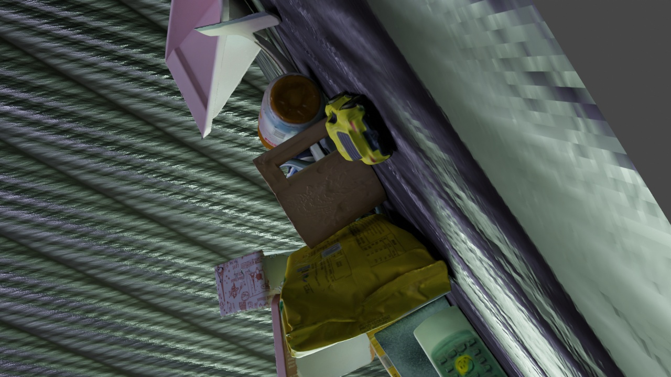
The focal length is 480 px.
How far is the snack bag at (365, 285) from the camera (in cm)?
51.8
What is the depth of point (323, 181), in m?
0.491
